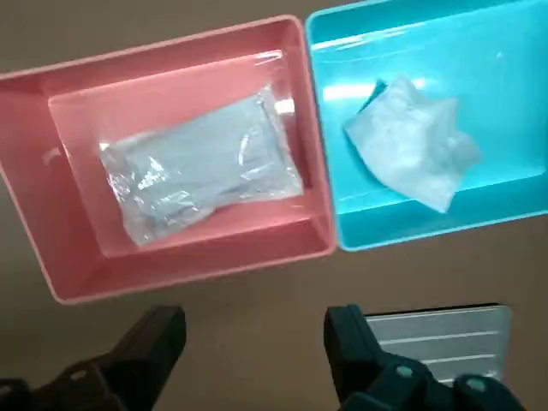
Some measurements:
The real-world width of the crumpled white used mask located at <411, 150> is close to 150 millimeters.
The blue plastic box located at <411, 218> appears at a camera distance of 399 millimeters.
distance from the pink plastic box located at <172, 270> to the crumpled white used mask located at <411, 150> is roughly 320 millimeters
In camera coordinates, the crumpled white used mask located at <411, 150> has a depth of 403 millimeters.
